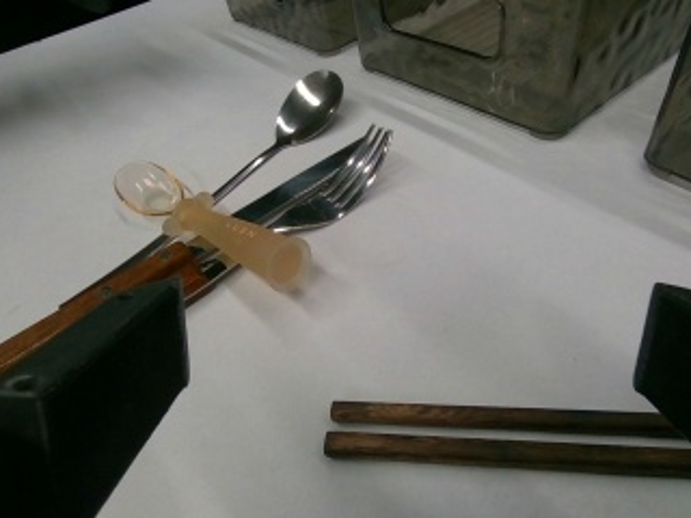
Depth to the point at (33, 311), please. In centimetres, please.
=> about 20.7 centimetres
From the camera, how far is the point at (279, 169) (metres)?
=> about 0.246 metres
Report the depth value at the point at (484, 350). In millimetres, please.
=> about 152 millimetres
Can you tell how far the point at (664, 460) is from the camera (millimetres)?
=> about 118 millimetres
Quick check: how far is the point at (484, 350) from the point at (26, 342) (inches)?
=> about 6.5 inches
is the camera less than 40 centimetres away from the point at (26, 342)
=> yes
